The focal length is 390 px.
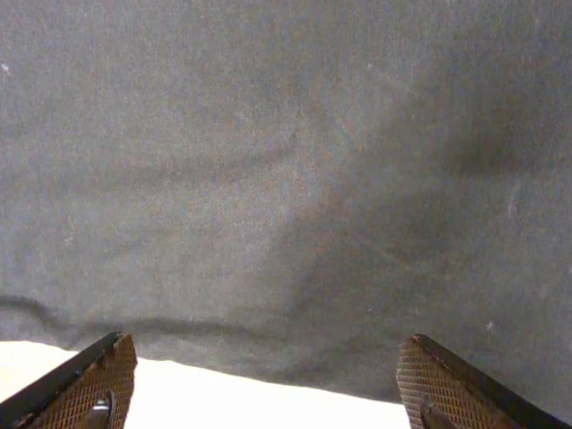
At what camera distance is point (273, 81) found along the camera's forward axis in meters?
0.160

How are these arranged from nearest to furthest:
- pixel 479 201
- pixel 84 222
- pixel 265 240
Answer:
pixel 479 201
pixel 265 240
pixel 84 222

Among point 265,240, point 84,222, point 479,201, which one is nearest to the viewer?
point 479,201

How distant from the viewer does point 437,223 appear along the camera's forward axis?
0.156m

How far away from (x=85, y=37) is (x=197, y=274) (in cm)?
12.6

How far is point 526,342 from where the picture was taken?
15.8cm

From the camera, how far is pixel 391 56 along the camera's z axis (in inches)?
5.79

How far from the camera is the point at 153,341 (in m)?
0.209

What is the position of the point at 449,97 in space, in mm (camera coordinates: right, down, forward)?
(60, -43, 145)

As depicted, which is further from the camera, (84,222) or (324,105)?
(84,222)

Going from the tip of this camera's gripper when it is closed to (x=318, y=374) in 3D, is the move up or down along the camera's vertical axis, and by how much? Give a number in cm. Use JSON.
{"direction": "down", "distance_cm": 4.3}

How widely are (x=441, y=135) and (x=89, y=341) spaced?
0.709 feet

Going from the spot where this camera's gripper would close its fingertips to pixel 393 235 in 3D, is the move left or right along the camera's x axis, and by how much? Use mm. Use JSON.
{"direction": "right", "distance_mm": 49}

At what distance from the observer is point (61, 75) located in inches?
7.34

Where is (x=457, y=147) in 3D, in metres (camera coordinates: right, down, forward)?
(0.064, -0.025, 0.148)

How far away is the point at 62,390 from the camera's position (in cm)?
6.3

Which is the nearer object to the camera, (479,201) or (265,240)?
(479,201)

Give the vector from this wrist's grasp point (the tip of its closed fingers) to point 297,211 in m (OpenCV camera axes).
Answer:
(0.010, -0.036, 0.075)

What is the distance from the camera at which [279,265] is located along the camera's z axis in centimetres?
17.8

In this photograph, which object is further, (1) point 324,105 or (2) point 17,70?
(2) point 17,70

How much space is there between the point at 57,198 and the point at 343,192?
0.153m

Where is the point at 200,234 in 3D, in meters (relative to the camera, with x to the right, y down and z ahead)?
(-0.041, 0.010, 0.185)

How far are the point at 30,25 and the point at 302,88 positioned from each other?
14.3cm

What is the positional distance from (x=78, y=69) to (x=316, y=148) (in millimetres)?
124

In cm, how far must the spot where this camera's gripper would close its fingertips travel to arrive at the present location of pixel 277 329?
9.4

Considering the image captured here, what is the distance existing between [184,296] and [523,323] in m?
0.151

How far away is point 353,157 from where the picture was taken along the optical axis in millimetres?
158
